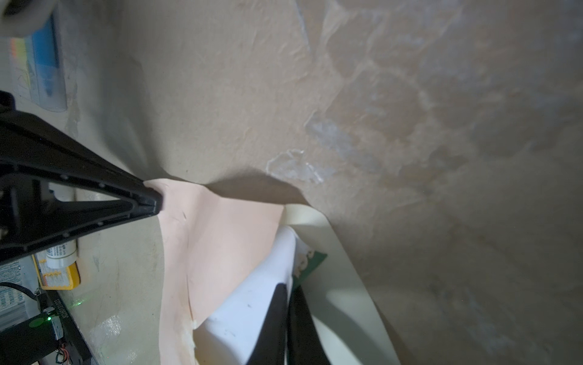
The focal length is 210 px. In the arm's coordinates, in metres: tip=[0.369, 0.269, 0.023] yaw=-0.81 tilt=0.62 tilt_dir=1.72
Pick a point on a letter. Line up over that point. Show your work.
Letter: at (248, 303)
Going straight down, the gripper lands at: (291, 290)
Error right in the picture: about -0.025 m
Error up in the picture: about -0.015 m
Picture right, in the arm's axes = (cos(yaw), sin(yaw)) = (cos(-0.81), sin(-0.81)) = (0.689, -0.724)
Picture up, in the arm's axes = (-sin(yaw), cos(yaw)) = (0.724, 0.689)
Move = error right * picture right + error up * picture up = -0.025 * (0.689, -0.724) + (-0.015) * (0.724, 0.689) = (-0.028, 0.008) m
Target = tip + move = (0.369, 0.269) + (-0.028, 0.008) = (0.341, 0.277) m
Length of the move = sqrt((-0.028)^2 + 0.008^2) = 0.029 m
Lined up before moving (within 0.02 m)? 0.029 >= 0.02, so no
